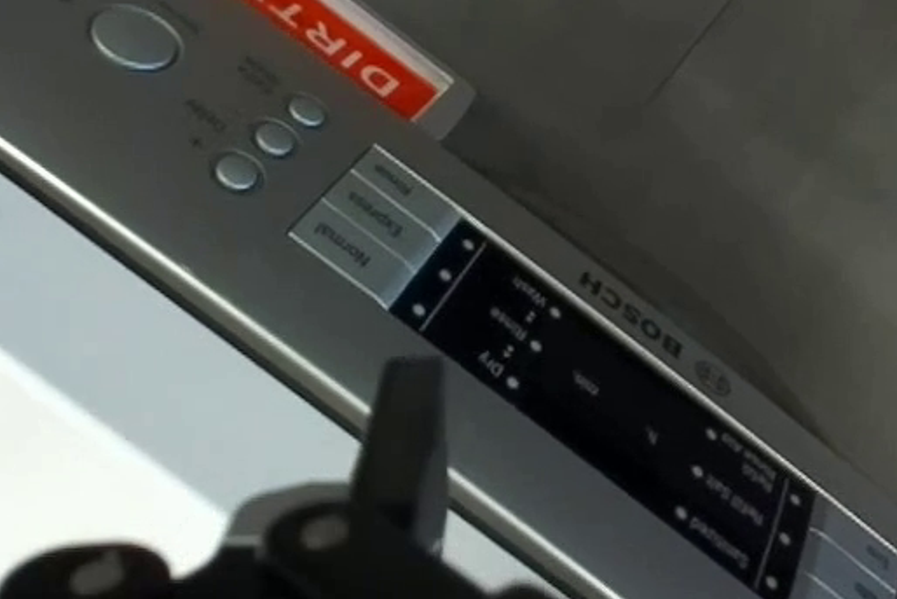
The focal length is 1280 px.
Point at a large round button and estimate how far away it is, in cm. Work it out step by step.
Location: (135, 37)
Edge pixels: (93, 18), (177, 60)
Apparent size = sqrt((177 - 93)**2 + (60 - 18)**2) = 94 px
Real size ~ 2.2 cm
Depth = focal length * real size / apparent size = 1280 * 2.2 / 94 = 30.0 cm
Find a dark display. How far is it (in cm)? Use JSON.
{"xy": [597, 406], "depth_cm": 31.5}
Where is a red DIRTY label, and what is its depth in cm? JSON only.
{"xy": [321, 28], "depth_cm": 37.7}
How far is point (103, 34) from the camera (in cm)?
30.4
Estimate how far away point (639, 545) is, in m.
0.294
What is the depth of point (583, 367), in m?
0.322
